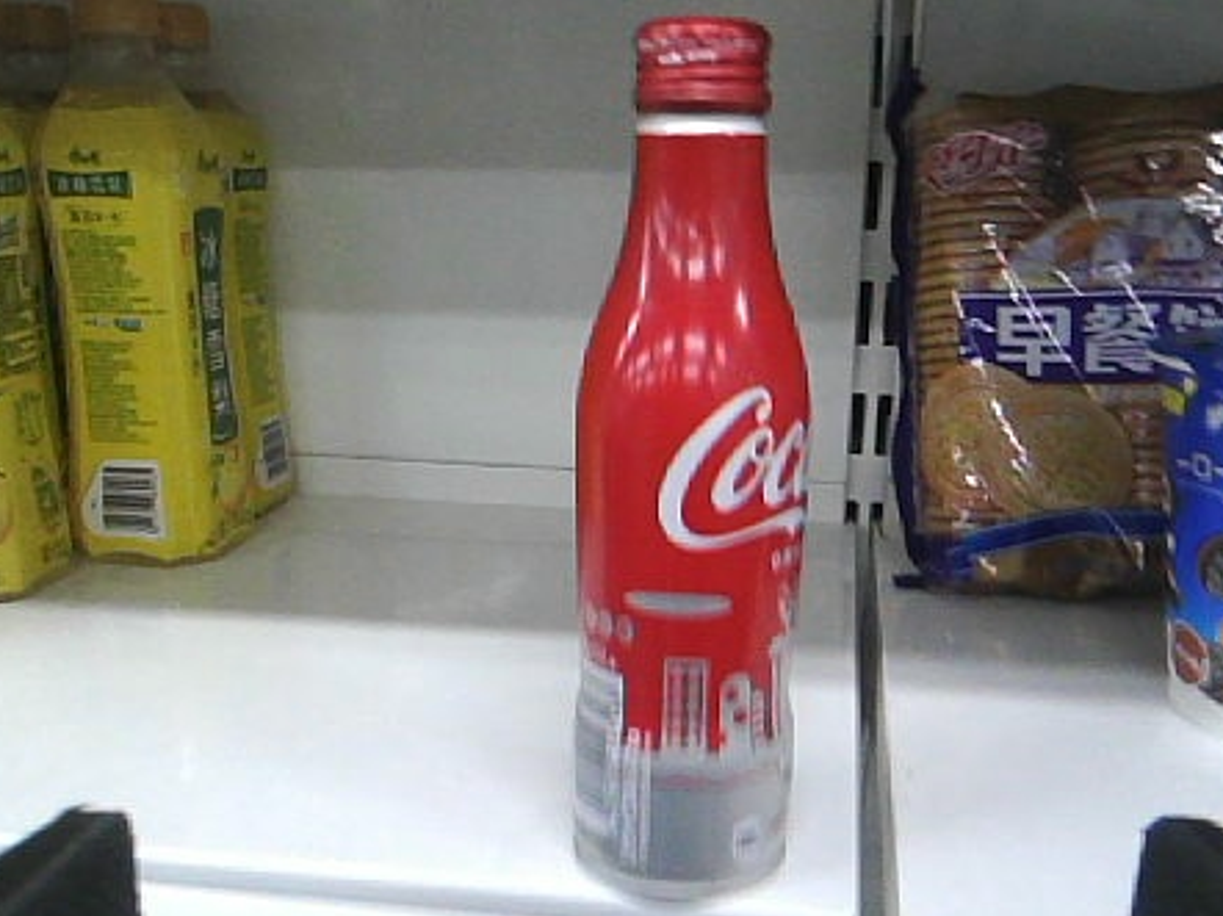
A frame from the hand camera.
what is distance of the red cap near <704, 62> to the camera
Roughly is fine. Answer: About 26 cm
